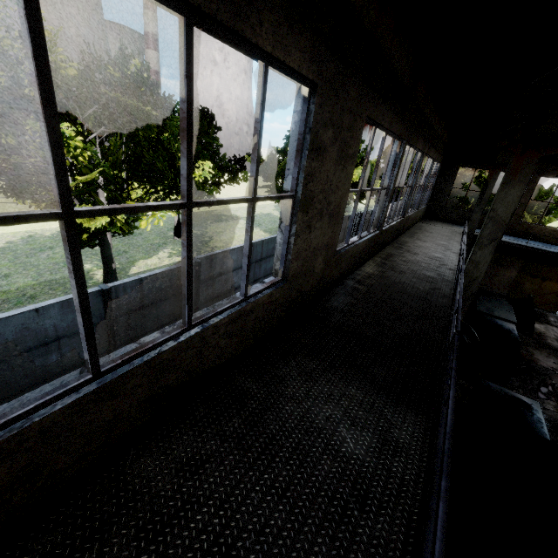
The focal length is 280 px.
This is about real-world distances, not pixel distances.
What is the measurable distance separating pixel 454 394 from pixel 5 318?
746 centimetres

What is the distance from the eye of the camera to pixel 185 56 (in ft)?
6.50

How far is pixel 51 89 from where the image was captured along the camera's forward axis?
145 cm

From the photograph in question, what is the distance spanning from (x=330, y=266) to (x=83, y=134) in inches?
447

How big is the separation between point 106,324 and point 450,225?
64.0ft

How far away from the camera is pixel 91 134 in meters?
12.1

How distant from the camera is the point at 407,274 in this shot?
8.30m

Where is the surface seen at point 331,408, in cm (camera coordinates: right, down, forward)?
(65, 159, 342)

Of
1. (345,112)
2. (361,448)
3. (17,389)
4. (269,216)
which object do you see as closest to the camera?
(361,448)

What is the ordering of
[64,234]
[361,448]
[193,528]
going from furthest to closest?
[361,448], [193,528], [64,234]

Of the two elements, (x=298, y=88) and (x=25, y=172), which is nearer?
(x=298, y=88)

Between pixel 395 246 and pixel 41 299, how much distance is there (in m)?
15.4

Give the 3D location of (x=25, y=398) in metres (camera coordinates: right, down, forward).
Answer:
(-1.82, 0.85, 2.00)

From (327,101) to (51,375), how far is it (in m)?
7.93

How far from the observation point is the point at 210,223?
91.8ft

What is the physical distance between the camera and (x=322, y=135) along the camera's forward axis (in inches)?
151

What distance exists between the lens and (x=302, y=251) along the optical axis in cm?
453

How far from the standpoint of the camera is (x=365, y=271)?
803 centimetres

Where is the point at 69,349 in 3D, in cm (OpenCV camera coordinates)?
(-492, 165, 655)

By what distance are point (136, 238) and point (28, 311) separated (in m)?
17.1

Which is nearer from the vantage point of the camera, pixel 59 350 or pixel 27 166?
pixel 59 350

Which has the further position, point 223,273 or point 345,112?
point 223,273

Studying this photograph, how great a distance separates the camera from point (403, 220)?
12.2m
